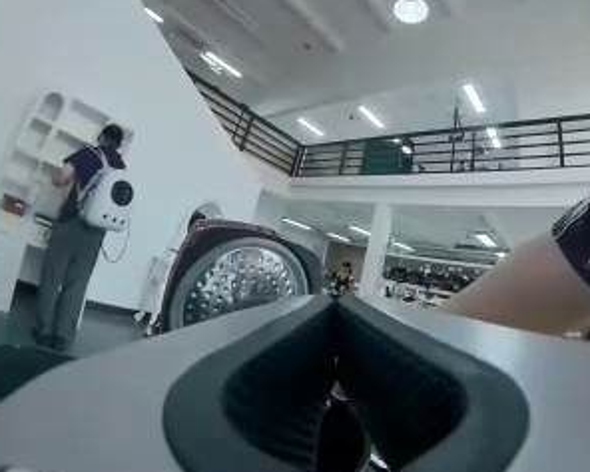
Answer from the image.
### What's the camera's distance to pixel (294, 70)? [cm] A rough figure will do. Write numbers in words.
Seven hundred sixty-five centimetres

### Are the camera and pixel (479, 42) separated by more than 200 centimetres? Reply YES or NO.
YES

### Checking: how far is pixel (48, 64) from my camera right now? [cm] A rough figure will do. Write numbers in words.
Two hundred fifteen centimetres

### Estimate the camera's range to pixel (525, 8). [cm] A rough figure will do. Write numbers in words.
Three hundred thirty-eight centimetres

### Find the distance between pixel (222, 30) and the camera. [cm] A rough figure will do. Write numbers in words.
Six hundred fifty-three centimetres

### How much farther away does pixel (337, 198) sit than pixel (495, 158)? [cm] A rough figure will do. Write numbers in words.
One hundred fifty-six centimetres

